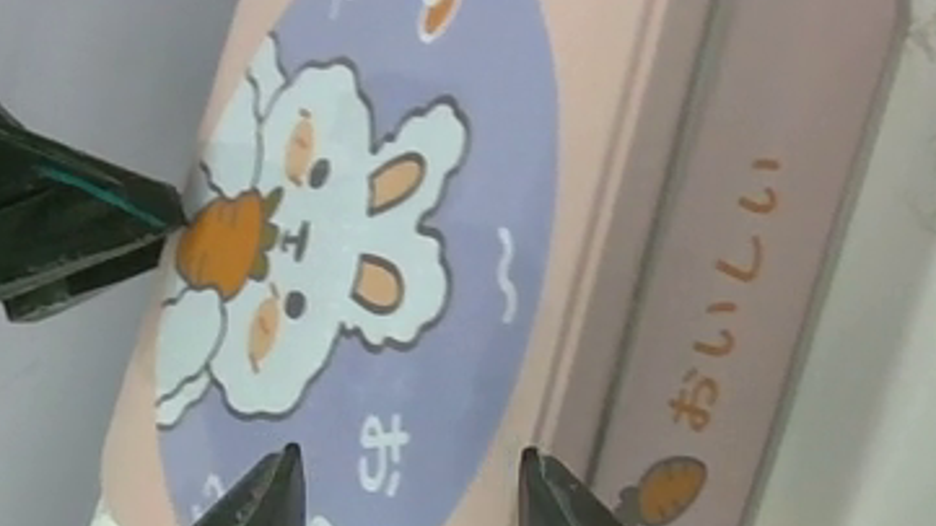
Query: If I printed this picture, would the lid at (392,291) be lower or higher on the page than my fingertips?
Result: The lid at (392,291) is higher in the picture.
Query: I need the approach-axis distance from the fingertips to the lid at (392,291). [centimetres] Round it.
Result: Close to 6 centimetres.
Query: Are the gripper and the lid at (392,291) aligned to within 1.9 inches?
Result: yes
